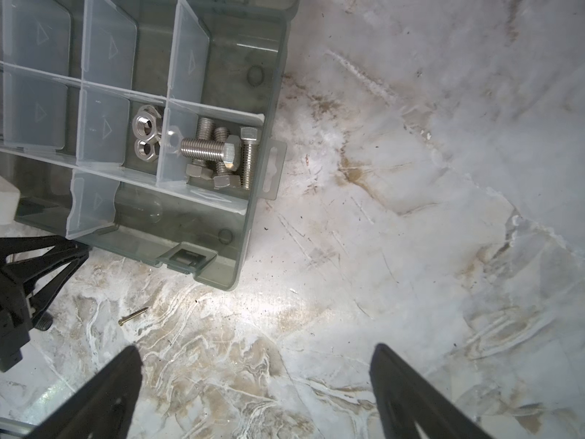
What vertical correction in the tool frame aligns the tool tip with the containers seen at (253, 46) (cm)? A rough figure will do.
12 cm up
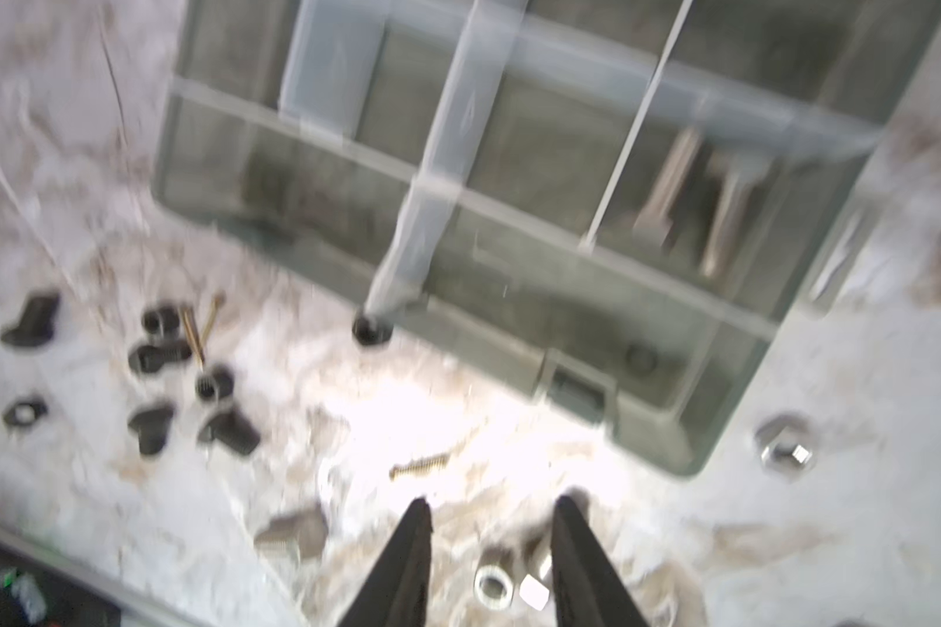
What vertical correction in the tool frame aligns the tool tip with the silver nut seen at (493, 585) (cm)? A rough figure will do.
16 cm down
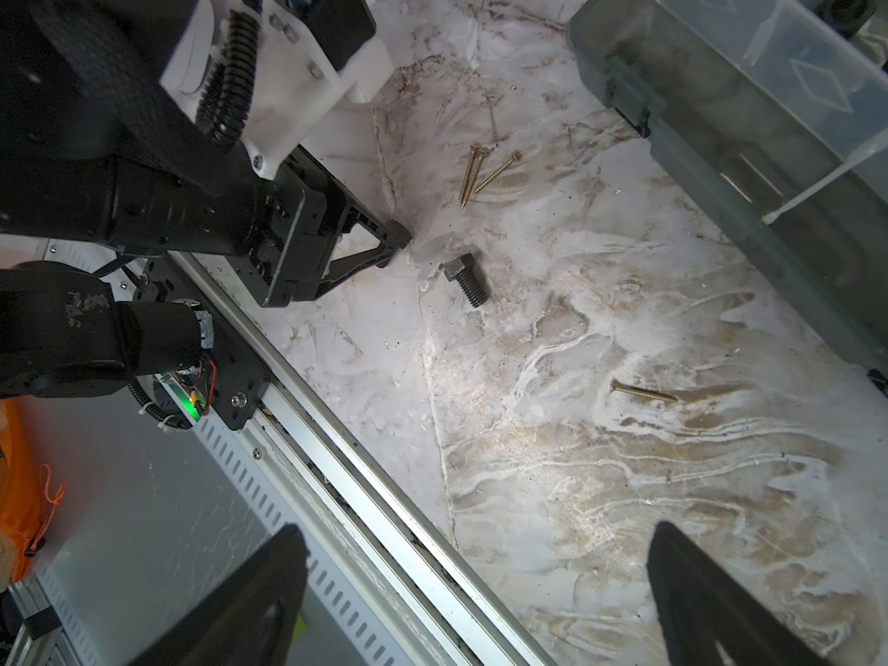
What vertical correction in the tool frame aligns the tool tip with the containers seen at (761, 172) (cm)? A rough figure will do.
7 cm up
